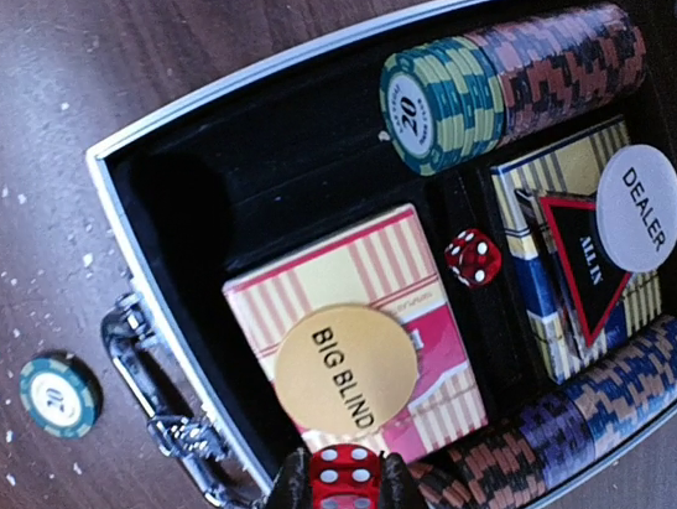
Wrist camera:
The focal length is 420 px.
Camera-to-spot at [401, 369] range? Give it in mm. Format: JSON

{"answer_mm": 133}

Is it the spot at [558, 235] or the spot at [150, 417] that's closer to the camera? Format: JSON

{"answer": "spot at [558, 235]"}

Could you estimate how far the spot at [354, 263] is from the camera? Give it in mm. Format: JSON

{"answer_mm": 130}

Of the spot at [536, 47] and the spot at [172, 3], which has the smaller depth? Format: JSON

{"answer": "spot at [536, 47]"}

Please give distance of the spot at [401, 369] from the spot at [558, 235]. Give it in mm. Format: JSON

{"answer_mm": 68}

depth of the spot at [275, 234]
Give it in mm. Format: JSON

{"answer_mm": 134}

